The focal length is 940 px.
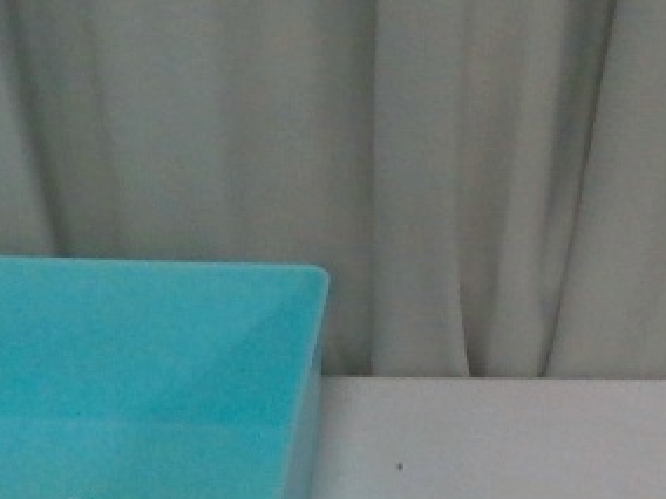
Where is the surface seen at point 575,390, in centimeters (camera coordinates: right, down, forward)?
(14.7, 8.5, 55.7)

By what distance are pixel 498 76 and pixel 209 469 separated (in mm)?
252

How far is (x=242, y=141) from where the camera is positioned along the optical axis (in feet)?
1.616

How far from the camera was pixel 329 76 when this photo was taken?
0.476 m

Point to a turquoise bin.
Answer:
[109, 352]

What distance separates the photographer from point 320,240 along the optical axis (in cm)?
52.6

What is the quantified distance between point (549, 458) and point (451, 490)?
62 millimetres

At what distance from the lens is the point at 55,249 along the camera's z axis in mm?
529

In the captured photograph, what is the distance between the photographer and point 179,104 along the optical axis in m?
0.481

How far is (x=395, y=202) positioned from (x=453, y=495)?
6.19 inches

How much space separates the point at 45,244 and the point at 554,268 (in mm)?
285

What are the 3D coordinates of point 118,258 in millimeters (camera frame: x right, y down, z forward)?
(-121, 6, 537)

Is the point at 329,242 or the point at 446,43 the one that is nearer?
the point at 446,43

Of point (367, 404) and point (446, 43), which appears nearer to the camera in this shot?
point (446, 43)

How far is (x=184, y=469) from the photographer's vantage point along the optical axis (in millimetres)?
495

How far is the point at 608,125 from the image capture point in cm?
47.2

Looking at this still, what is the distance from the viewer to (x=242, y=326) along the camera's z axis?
49.5 cm
